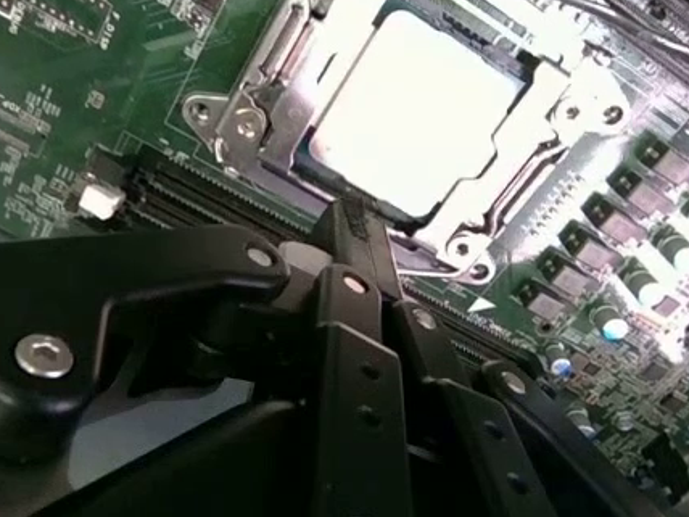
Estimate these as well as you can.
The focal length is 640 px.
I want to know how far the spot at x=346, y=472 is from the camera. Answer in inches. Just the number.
3
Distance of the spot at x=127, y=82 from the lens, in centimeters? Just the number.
17
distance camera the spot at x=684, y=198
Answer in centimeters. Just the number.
19
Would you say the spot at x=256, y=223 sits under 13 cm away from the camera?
Nope
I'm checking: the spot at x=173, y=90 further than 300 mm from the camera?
Nope
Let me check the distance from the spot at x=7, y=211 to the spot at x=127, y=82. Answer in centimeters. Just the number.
6
